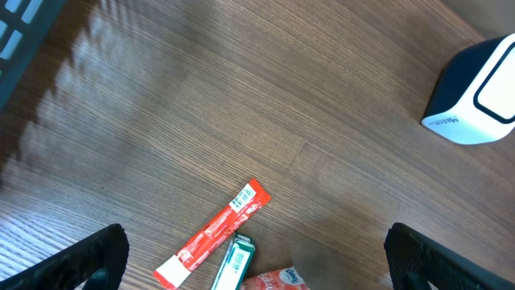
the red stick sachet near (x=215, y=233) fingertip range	22.4 centimetres
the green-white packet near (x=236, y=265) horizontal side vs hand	left
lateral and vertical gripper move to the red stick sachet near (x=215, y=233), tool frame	4.9 centimetres left, then 15.3 centimetres down
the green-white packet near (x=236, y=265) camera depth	28.0 centimetres
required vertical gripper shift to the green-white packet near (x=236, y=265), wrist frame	16.7 centimetres down
